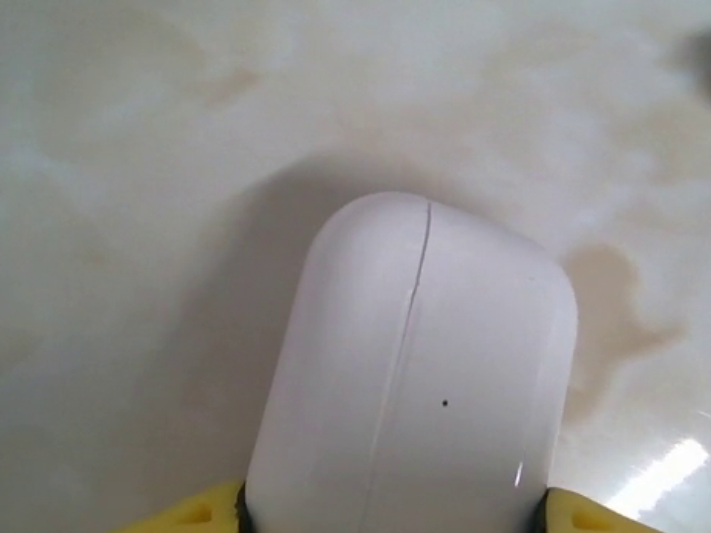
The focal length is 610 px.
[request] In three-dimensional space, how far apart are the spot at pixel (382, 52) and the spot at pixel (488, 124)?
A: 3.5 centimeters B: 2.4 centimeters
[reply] B
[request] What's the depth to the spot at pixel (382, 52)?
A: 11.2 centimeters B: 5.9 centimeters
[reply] A
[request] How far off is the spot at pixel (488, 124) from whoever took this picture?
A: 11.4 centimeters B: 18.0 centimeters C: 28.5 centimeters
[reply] A
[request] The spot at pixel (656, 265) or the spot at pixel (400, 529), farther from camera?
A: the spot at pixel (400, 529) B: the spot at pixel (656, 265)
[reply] B
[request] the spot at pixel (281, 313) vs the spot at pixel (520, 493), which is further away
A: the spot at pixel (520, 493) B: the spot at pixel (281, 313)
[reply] B
